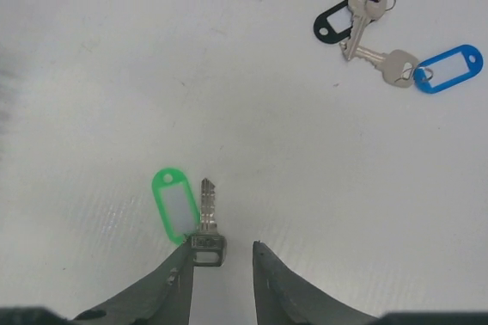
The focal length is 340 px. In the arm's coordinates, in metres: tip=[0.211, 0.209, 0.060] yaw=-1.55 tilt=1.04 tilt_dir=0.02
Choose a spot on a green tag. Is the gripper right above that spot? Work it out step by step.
Green tag: at (179, 212)
Where the gripper would land: (222, 253)
Offset right in the picture ≈ -0.026 m
Offset up in the picture ≈ 0.025 m
Picture right, in the arm's axes = (cos(yaw), sin(yaw)) = (cos(-1.55), sin(-1.55)) = (0.021, -1.000)
Picture up, in the arm's axes = (-sin(yaw), cos(yaw)) = (1.000, 0.021)
Move = offset right · picture right + offset up · picture up = -0.026 · (0.021, -1.000) + 0.025 · (1.000, 0.021) = (0.024, 0.027) m
Target = tip + move = (0.211, 0.209) + (0.024, 0.027) = (0.235, 0.236) m
Distance to move = √(0.024² + 0.027²) = 0.036 m
Lined up (within 0.02 m)? 0.036 ≥ 0.02, so no
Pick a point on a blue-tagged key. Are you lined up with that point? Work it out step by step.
Blue-tagged key: at (444, 70)
Where the gripper would land: (222, 253)
Offset right in the picture ≈ 0.143 m
Offset up in the picture ≈ 0.116 m
Picture right, in the arm's axes = (cos(yaw), sin(yaw)) = (cos(-1.55), sin(-1.55)) = (0.021, -1.000)
Picture up, in the arm's axes = (-sin(yaw), cos(yaw)) = (1.000, 0.021)
Move = offset right · picture right + offset up · picture up = 0.143 · (0.021, -1.000) + 0.116 · (1.000, 0.021) = (0.119, -0.141) m
Target = tip + move = (0.211, 0.209) + (0.119, -0.141) = (0.330, 0.068) m
Distance to move = √(0.119² + (-0.141)²) = 0.185 m
Lined up (within 0.02 m)? 0.185 ≥ 0.02, so no
